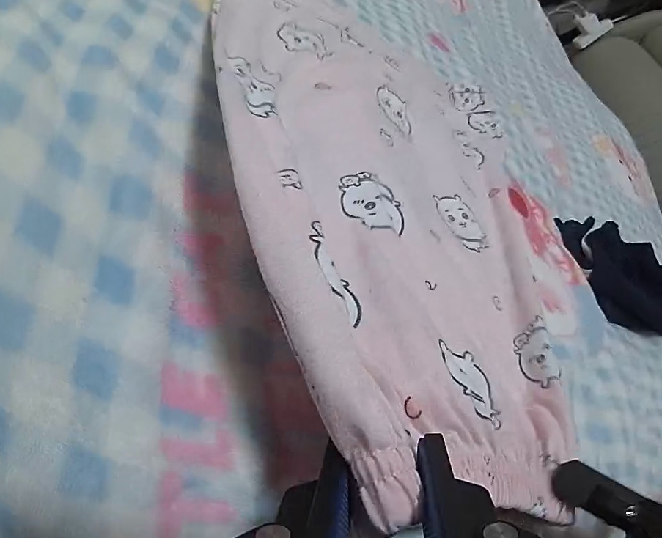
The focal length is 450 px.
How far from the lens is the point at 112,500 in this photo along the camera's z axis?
99 mm

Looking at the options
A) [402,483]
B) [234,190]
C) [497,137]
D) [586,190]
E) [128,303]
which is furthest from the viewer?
[586,190]

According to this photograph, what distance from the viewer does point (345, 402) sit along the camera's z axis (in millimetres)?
118

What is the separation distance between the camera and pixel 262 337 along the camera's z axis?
0.497 feet

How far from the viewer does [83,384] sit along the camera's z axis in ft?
0.352

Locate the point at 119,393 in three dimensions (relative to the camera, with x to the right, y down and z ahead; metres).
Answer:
(-0.060, 0.032, 0.113)

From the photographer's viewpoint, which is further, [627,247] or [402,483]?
[627,247]

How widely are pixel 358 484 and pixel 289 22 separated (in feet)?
0.907

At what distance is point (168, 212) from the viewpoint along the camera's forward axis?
5.86 inches

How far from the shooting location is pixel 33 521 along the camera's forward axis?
8.2 cm

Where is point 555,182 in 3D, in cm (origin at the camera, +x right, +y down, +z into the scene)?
(29.6, -12.5, 54.8)

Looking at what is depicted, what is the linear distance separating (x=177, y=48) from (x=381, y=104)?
14.0 cm

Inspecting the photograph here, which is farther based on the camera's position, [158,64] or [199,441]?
[158,64]

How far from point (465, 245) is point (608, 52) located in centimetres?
140.7

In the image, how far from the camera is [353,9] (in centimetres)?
37.0

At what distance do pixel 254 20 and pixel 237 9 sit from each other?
0.043ft

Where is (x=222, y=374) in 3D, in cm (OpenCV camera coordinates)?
(-3.4, 3.2, 13.6)

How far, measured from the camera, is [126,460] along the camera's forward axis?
106mm

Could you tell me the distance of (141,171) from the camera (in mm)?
148

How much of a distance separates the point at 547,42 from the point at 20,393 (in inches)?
46.75

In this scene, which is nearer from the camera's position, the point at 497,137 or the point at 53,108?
the point at 53,108

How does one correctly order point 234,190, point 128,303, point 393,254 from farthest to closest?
point 393,254, point 234,190, point 128,303

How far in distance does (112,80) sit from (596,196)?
2.268 feet
